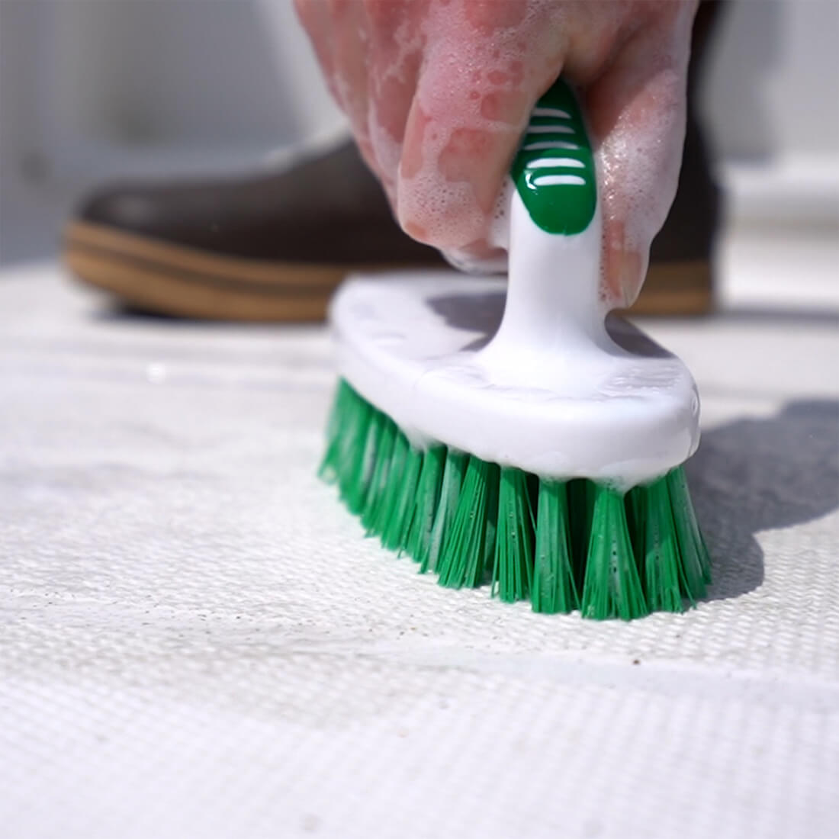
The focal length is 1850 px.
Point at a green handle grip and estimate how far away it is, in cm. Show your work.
Location: (557, 165)
Edge pixels: (554, 84), (560, 233)
Size in the image = √((560 − 554)² + (233 − 84)²) = 149 px
Actual size ≈ 3.6 cm
Depth = focal length × actual size / size in the image = 1850 × 3.6 / 149 = 44.7 cm
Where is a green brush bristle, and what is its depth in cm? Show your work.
Location: (518, 522)
Edge pixels: (323, 462), (709, 580)
Size in the image = √((709 − 323)² + (580 − 462)²) = 404 px
Actual size ≈ 9.6 cm
Depth = focal length × actual size / size in the image = 1850 × 9.6 / 404 = 44.0 cm
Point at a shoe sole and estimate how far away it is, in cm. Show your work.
Location: (280, 282)
Edge pixels: (69, 267), (708, 297)
Size in the image = √((708 − 69)² + (297 − 267)²) = 640 px
Actual size ≈ 26.5 cm
Depth = focal length × actual size / size in the image = 1850 × 26.5 / 640 = 76.6 cm
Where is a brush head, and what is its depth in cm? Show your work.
Location: (512, 387)
Edge pixels: (333, 322), (698, 441)
Size in the image = √((698 − 333)² + (441 − 322)²) = 384 px
Actual size ≈ 9.2 cm
Depth = focal length × actual size / size in the image = 1850 × 9.2 / 384 = 44.3 cm
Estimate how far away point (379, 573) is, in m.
0.459
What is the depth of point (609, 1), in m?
0.443
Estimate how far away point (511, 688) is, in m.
0.402
